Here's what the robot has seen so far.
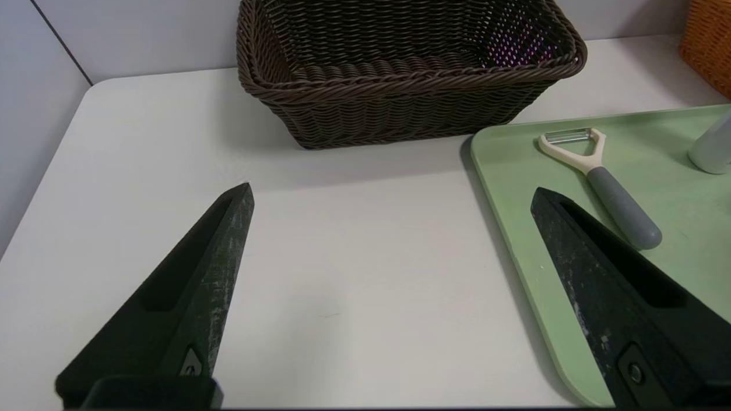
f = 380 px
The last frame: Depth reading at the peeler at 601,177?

roughly 34.0cm

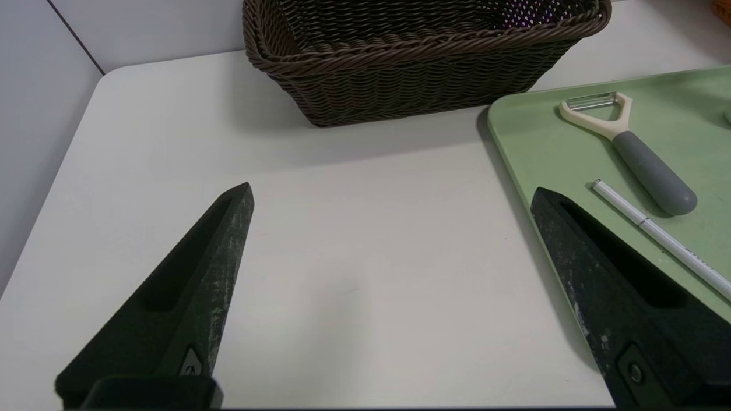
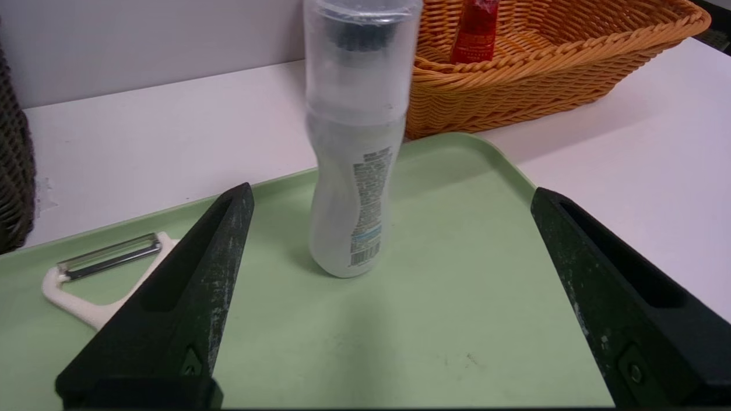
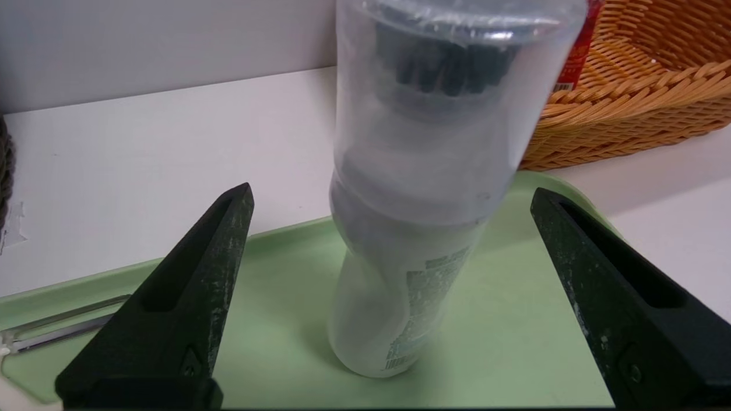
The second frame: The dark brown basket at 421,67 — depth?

roughly 30.8cm

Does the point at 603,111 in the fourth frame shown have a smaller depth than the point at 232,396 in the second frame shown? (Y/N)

Y

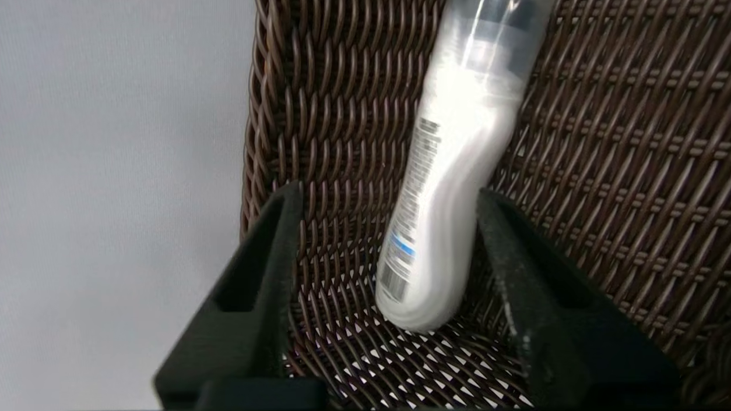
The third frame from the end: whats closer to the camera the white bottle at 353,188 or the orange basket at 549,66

the white bottle

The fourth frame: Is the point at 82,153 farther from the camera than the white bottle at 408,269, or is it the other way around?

the point at 82,153

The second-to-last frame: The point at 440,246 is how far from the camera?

roughly 8.5cm

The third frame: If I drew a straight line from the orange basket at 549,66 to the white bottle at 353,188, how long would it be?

roughly 16.7cm

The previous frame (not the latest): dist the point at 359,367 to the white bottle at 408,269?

roughly 8.1cm

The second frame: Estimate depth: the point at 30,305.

roughly 28.7cm

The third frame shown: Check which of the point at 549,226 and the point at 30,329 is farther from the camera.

the point at 30,329

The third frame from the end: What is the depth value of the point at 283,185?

roughly 25.9cm

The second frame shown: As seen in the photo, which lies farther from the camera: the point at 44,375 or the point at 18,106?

the point at 18,106

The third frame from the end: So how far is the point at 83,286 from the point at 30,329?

roughly 2.9cm

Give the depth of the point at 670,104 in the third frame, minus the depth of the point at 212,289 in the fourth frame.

29.3cm

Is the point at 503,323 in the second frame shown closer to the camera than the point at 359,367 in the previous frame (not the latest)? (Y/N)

N

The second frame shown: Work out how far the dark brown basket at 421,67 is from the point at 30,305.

roughly 36.2cm

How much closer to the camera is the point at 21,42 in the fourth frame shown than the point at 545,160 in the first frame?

13.9cm

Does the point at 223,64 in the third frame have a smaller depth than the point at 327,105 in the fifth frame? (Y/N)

N

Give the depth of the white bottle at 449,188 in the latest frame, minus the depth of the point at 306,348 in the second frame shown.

-10.1cm

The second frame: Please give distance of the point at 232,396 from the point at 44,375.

roughly 13.7cm

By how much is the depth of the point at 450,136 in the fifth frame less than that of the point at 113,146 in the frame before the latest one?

10.2cm

